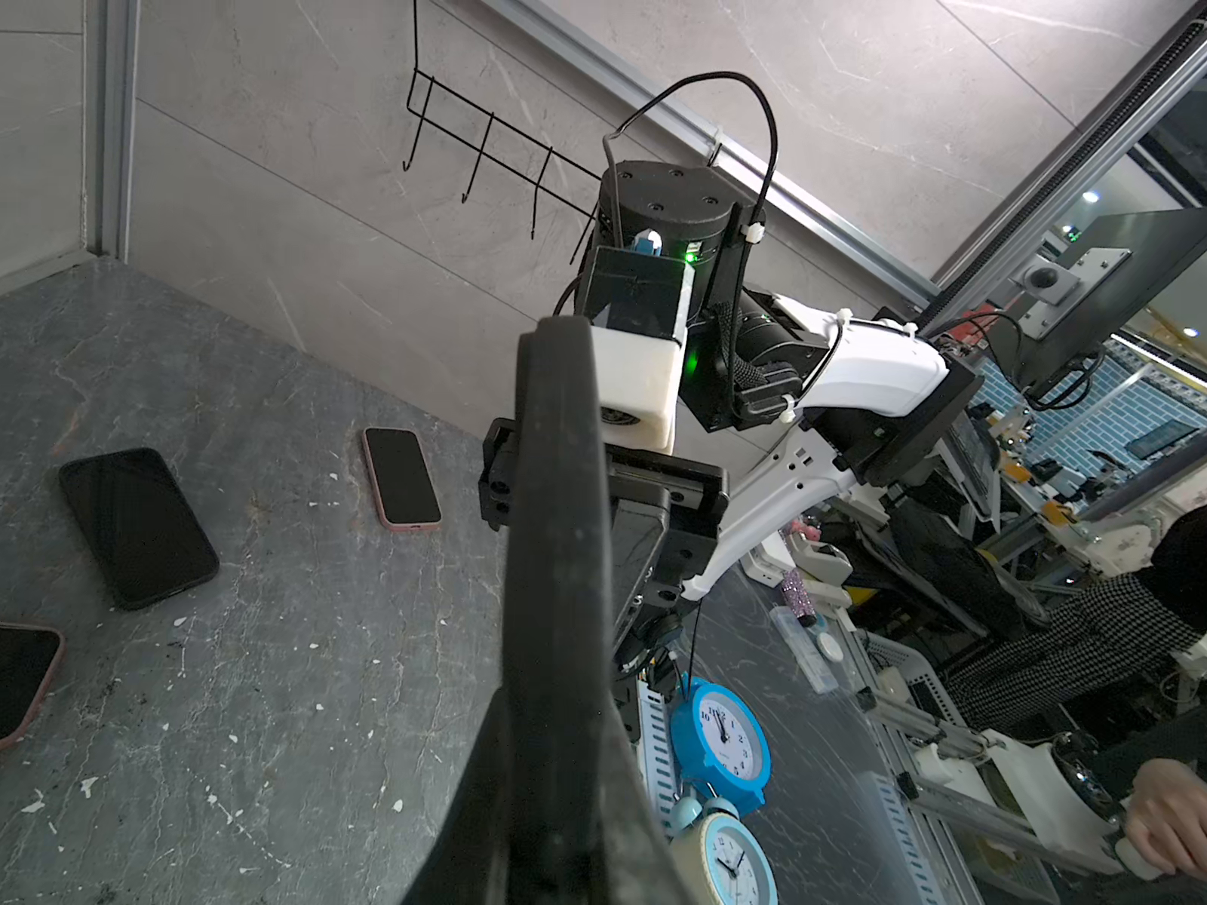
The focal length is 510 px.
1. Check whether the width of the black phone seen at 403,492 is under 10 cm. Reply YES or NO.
YES
